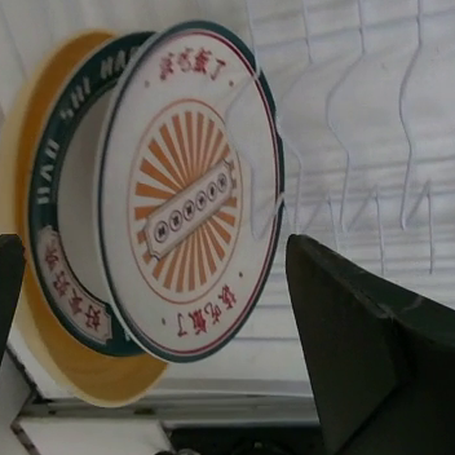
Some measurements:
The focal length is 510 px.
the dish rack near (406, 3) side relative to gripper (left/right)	right
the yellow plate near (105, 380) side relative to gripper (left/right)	left
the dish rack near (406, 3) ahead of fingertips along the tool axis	18.2 centimetres
